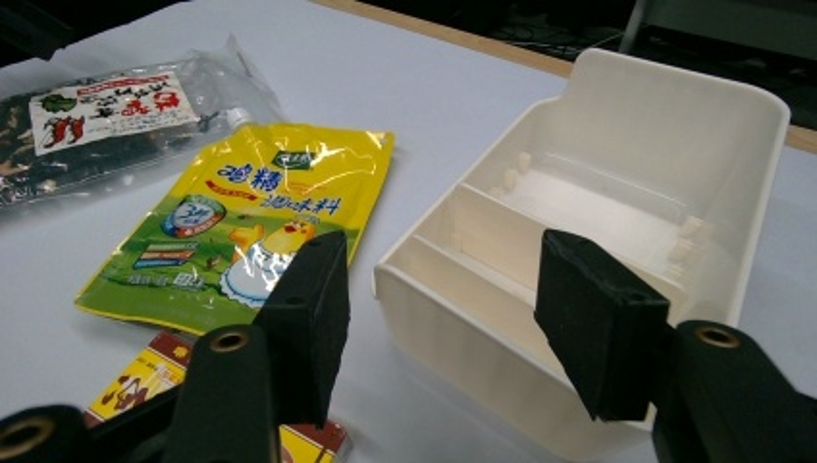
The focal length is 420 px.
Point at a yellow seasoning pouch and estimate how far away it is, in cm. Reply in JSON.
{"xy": [282, 186], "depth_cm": 32.3}
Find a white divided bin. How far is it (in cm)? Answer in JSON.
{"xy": [631, 164], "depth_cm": 31.3}
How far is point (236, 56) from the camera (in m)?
0.474
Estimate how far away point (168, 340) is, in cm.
22.5
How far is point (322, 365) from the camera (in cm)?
7.6
